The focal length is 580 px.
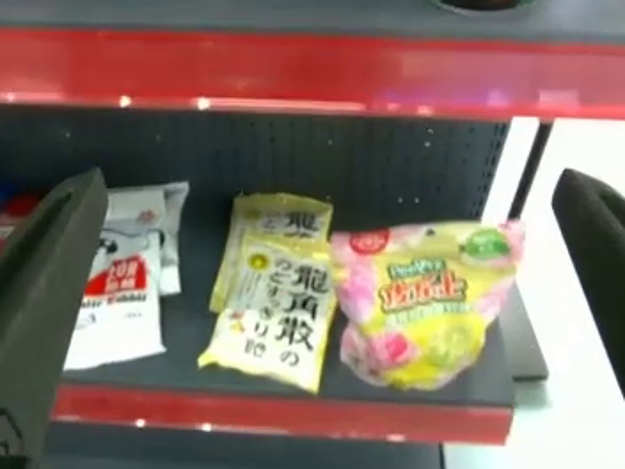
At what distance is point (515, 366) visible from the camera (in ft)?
3.960

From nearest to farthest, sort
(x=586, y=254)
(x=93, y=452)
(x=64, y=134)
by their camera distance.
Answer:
(x=586, y=254) → (x=64, y=134) → (x=93, y=452)

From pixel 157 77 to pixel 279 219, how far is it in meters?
0.467

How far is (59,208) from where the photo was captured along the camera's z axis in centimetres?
10.6

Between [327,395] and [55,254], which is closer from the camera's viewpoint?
[55,254]

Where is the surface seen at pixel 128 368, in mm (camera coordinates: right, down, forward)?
(-200, 146, 637)

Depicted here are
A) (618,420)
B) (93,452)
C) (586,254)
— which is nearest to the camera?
(586,254)

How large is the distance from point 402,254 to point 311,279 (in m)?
0.191

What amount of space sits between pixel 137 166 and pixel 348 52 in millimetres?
552

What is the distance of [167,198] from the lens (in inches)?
29.57

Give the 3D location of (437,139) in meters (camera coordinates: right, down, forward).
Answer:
(0.159, -0.121, 0.744)

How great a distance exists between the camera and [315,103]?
31.5 centimetres

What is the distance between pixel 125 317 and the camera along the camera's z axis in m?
0.648

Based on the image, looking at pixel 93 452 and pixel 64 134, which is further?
pixel 93 452

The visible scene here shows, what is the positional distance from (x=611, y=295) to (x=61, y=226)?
0.097 m

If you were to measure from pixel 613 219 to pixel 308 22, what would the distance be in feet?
0.766

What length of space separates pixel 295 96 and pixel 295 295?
0.397 metres

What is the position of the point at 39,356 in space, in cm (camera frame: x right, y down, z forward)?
(-4.3, 1.9, 9.1)

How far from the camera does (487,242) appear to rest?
0.521 meters

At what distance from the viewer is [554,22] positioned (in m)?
0.309

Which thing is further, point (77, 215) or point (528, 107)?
point (528, 107)

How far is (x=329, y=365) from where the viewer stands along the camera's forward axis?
64.4cm

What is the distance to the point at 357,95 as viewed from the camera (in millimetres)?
313
